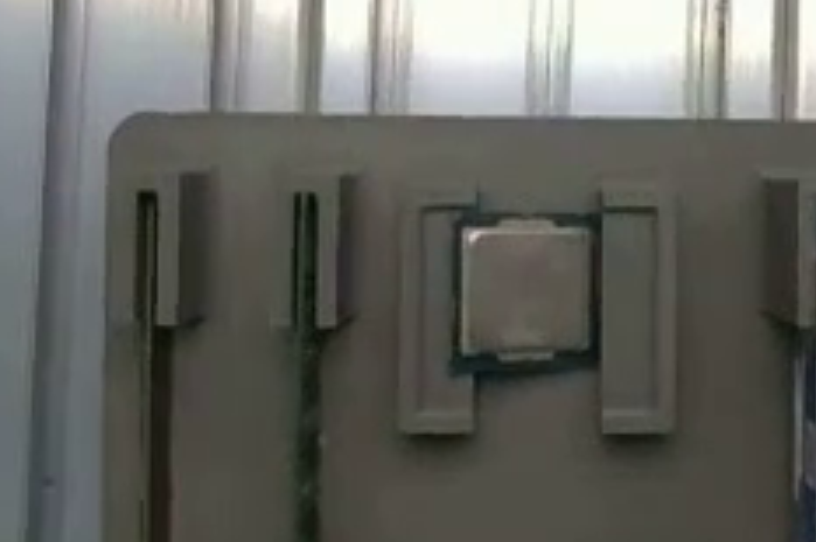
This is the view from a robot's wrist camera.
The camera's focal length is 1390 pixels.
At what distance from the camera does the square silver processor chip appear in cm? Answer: 33.1cm
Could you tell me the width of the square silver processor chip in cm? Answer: 3.1cm
